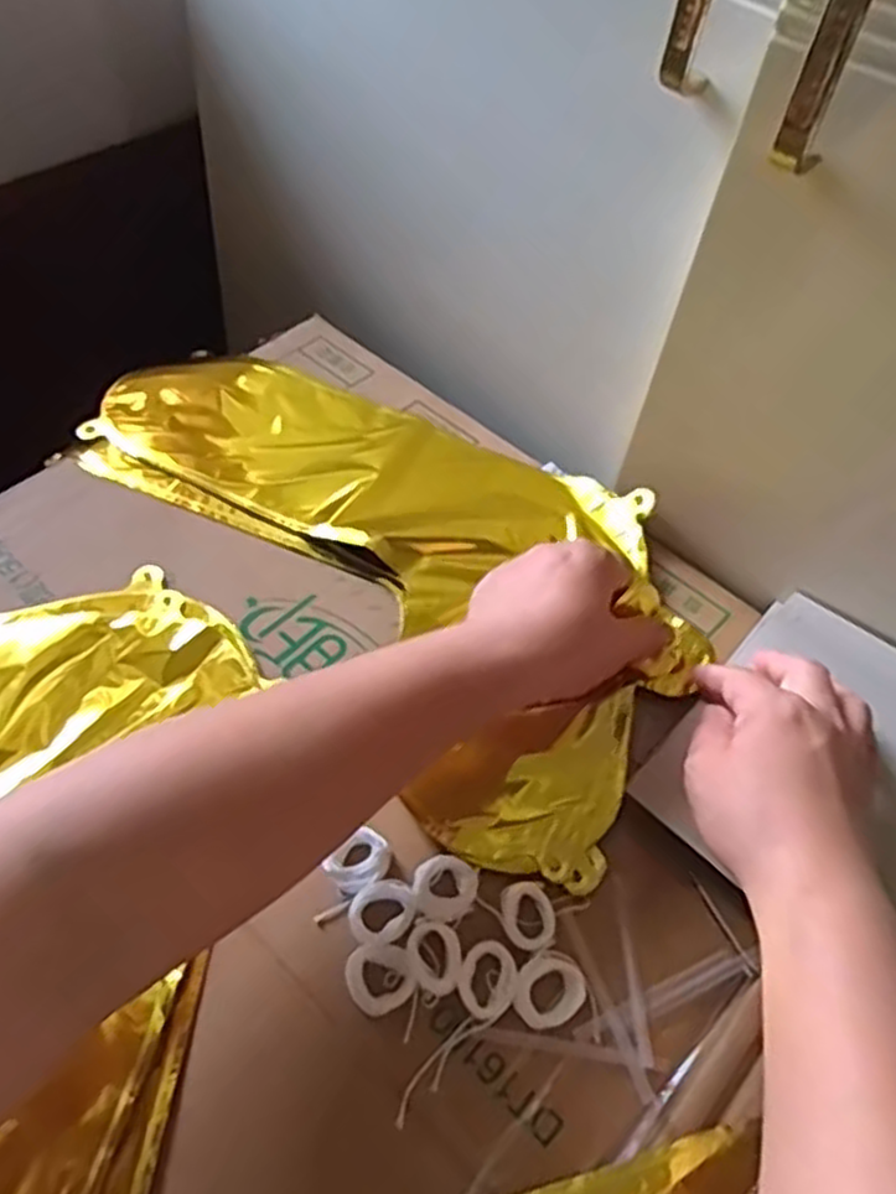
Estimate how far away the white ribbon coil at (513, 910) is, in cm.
39.3
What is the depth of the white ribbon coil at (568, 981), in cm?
37.6
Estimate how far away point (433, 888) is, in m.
0.396
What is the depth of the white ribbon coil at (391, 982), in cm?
37.7
